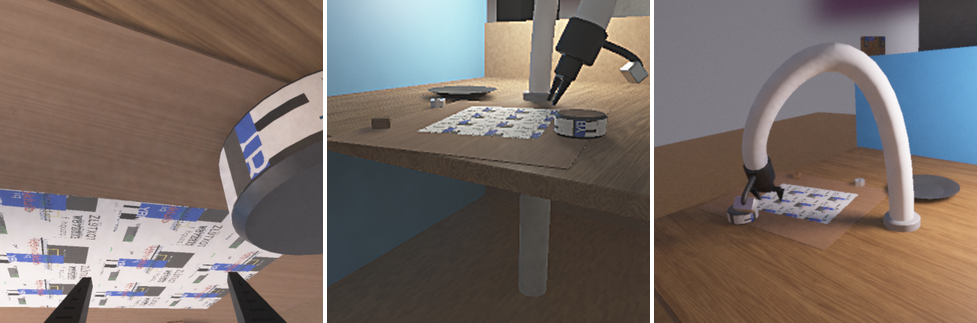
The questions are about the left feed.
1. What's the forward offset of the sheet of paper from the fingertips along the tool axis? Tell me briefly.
Approximately 5.7 cm.
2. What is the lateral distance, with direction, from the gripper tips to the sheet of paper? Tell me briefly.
Just about 7.1 cm to the left.
